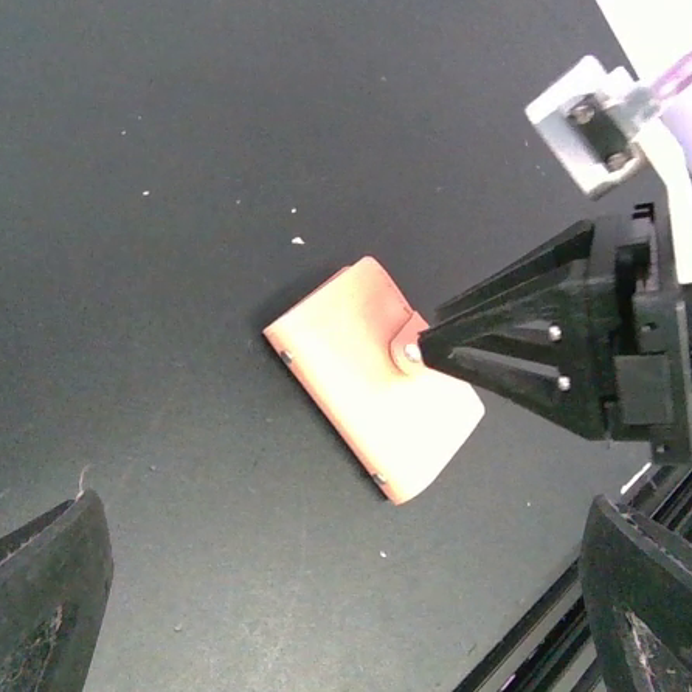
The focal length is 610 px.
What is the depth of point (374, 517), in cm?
29.0
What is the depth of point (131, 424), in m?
0.244
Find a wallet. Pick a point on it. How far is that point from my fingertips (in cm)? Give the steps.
Where the fingertips would meet: at (346, 534), depth: about 9.6 cm
Wallet: at (405, 416), depth: about 29.8 cm
Forward = object depth - fingertip depth = 29.8 - 9.6 = 20.2 cm
Right of the fingertips: about 3.0 cm
Down from the fingertips: about 1.2 cm
Distance = sqrt(forward^2 + right^2 + down^2) = sqrt(20.2^2 + 3.0^2 + 1.2^2) = 20.5 cm
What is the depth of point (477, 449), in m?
0.339
